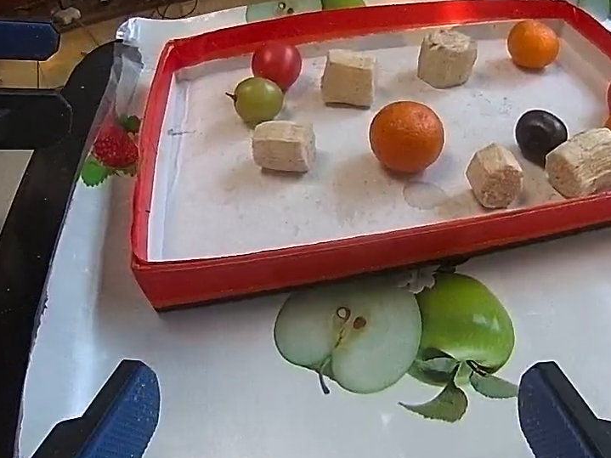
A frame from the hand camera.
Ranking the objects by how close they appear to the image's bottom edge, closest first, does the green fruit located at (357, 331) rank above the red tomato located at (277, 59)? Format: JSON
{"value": "yes"}
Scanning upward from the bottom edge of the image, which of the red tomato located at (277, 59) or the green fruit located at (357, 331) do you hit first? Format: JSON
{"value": "the green fruit"}
